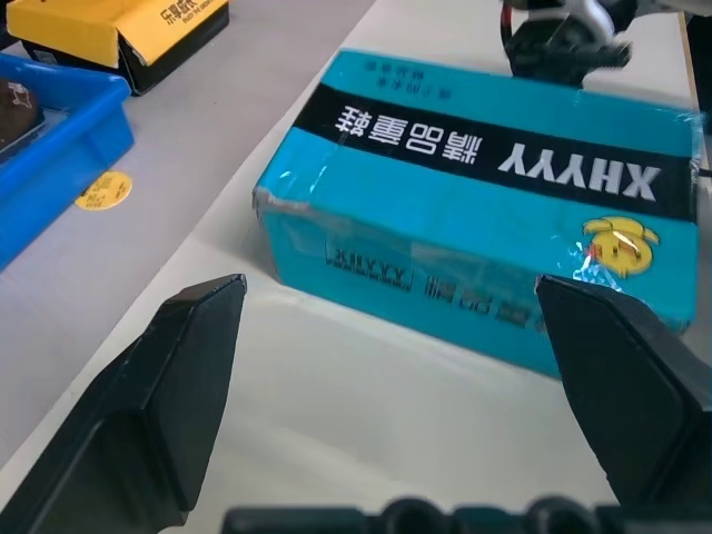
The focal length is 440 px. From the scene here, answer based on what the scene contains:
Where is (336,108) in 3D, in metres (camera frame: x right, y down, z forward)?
(-0.010, -0.096, 0.258)

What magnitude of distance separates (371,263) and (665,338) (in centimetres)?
17.3

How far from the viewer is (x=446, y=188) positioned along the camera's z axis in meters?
0.223

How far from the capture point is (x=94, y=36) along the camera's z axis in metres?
0.396

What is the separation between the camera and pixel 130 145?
39.1cm

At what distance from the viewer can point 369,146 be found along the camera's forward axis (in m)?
0.242

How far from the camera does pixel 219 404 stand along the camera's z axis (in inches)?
3.32

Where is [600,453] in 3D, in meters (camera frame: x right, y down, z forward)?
(0.043, 0.032, 0.076)

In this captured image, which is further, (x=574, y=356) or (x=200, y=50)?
(x=200, y=50)

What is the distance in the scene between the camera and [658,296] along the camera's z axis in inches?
7.22

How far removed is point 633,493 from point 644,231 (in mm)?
169

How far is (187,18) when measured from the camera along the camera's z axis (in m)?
0.447

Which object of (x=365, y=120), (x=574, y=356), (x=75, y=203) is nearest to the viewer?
(x=574, y=356)

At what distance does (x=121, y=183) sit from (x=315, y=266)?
215mm

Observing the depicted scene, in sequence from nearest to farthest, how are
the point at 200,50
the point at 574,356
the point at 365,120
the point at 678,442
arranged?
the point at 678,442
the point at 574,356
the point at 365,120
the point at 200,50

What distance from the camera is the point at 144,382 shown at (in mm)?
62

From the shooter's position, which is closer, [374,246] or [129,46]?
[374,246]

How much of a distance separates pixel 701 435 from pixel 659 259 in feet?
0.535

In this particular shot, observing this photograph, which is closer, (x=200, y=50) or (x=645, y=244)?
(x=645, y=244)

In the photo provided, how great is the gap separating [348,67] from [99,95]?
210mm

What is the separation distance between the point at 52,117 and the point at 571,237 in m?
0.429

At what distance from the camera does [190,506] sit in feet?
0.234

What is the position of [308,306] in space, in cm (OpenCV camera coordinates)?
(-2.8, 2.2, 27.8)
